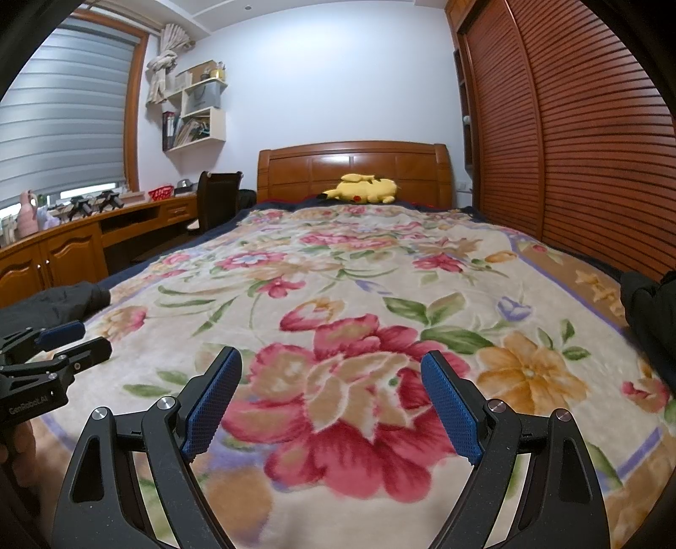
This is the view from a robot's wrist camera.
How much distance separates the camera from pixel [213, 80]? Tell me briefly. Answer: Maybe 5.0 feet.
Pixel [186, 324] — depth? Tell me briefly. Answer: Approximately 1.3 feet.
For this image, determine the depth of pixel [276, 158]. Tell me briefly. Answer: 6.0 feet.
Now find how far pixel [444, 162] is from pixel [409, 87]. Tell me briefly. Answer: Close to 2.2 feet.
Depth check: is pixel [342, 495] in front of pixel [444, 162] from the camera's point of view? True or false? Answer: true
